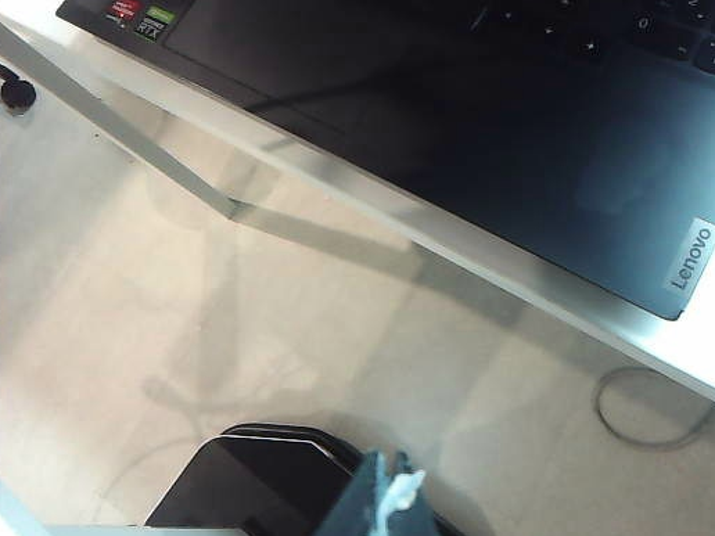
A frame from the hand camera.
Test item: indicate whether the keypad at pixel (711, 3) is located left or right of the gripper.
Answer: right
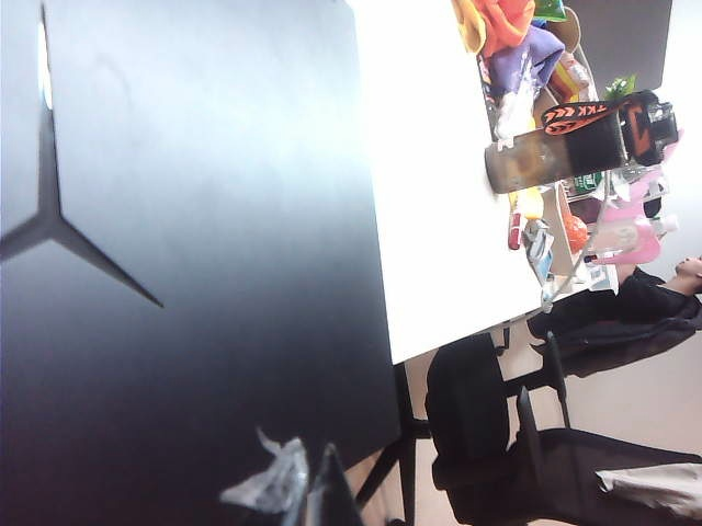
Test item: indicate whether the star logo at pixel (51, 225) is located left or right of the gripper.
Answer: left
